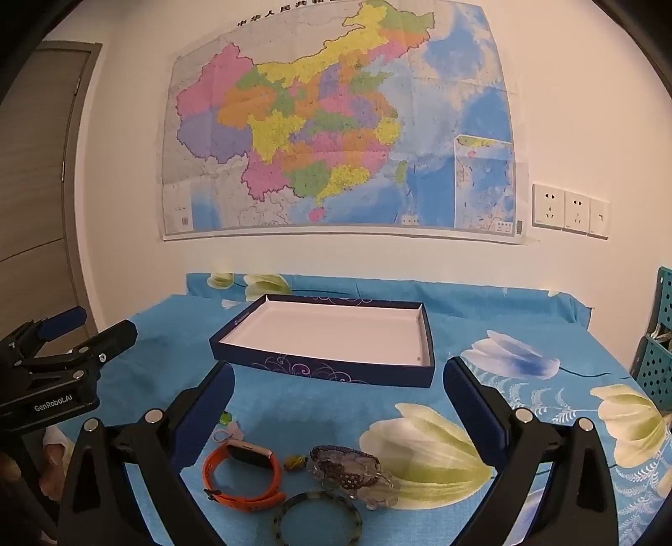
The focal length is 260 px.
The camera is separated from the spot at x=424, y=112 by 390 millimeters.
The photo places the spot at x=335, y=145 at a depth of 453 millimeters.
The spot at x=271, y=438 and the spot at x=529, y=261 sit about 549 millimeters from each other.
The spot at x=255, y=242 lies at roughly 568 millimeters from the camera.
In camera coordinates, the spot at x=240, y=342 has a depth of 372 millimeters.
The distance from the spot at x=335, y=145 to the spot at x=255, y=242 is 281 millimeters.
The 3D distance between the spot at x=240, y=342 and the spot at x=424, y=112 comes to 528 millimeters.
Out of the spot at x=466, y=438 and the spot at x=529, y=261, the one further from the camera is the spot at x=529, y=261.
